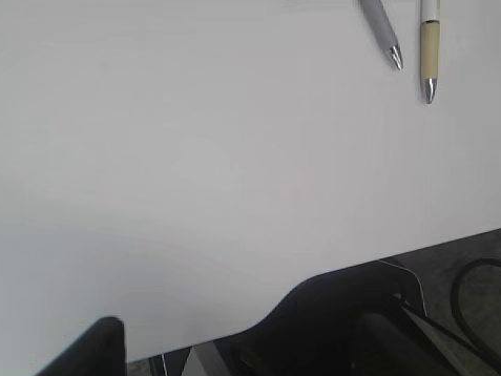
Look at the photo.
in-plane offset from the gripper axis to the beige pen	right 0.135 meters, then up 0.052 meters
approach-axis distance from the fingertips to the beige pen	0.271 meters
